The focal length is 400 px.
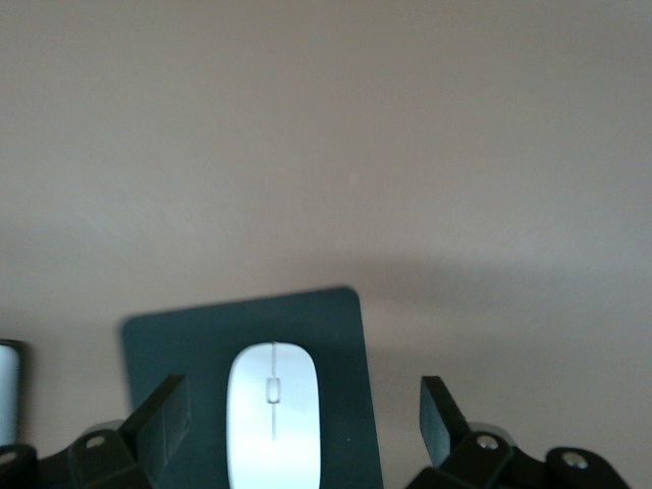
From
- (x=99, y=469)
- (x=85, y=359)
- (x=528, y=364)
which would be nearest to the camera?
(x=99, y=469)

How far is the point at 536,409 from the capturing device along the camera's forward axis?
11.16 inches

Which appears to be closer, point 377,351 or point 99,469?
point 99,469

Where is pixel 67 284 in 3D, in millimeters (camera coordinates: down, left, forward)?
(23, 170, 255)

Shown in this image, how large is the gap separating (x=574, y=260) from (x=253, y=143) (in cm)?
24.4

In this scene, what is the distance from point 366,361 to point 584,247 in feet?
0.591

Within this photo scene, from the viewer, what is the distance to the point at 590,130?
0.942 ft

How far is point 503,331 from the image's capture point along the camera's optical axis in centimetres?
28.1

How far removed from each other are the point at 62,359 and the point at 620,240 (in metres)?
0.398

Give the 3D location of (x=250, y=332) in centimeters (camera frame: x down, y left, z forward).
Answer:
(5.6, 5.3, 26.5)

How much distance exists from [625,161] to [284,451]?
1.043 feet

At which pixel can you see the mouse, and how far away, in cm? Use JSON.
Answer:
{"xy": [273, 414], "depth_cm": 25.3}

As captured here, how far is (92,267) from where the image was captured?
0.841ft

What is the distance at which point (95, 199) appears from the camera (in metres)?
0.256

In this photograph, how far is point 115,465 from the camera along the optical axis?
0.301 feet

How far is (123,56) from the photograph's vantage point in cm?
25.8

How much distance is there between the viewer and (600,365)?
28.8cm

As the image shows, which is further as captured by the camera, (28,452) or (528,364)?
(528,364)
